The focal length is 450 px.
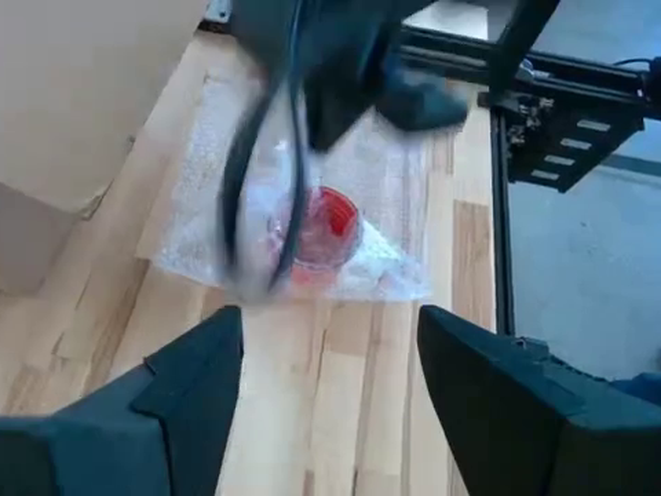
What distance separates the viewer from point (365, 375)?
454 mm

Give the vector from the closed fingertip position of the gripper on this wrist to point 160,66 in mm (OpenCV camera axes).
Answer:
(-116, -142, 182)

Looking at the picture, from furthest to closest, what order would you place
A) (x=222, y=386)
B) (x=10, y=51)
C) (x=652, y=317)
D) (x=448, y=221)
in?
(x=652, y=317)
(x=448, y=221)
(x=10, y=51)
(x=222, y=386)

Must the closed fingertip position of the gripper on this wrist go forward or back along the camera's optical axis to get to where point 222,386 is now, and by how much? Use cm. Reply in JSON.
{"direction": "back", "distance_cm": 2.6}

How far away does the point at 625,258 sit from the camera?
1.560 metres

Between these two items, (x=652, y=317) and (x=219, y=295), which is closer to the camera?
(x=219, y=295)

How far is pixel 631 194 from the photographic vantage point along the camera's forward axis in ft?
5.559

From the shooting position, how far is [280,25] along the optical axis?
9.18 inches

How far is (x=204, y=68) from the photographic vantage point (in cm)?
61.4

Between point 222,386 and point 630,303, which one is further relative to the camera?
point 630,303

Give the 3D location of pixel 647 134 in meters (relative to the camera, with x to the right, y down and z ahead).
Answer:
(1.243, -0.447, 1.851)

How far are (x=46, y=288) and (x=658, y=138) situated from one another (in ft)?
7.121

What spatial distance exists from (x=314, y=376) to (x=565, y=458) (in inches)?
15.79

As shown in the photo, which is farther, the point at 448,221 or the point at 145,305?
the point at 448,221

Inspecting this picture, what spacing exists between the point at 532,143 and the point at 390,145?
0.294 metres

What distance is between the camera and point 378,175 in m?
0.570

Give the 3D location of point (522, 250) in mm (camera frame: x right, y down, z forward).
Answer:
(627, 7, 1519)

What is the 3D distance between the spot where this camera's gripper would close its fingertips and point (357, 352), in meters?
0.365

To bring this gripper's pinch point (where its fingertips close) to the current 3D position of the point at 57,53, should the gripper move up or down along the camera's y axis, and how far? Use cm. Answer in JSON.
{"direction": "up", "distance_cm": 14.2}

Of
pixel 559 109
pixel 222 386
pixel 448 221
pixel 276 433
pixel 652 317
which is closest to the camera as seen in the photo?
pixel 222 386

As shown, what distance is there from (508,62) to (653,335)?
121.4 centimetres

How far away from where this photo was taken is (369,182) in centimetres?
56.4

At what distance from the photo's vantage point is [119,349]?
427 mm

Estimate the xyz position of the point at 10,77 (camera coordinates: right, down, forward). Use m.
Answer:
(-0.187, -0.099, 0.244)

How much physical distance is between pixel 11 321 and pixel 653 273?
5.839 feet

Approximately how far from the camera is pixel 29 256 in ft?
1.299

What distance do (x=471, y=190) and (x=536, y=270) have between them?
1.040 meters
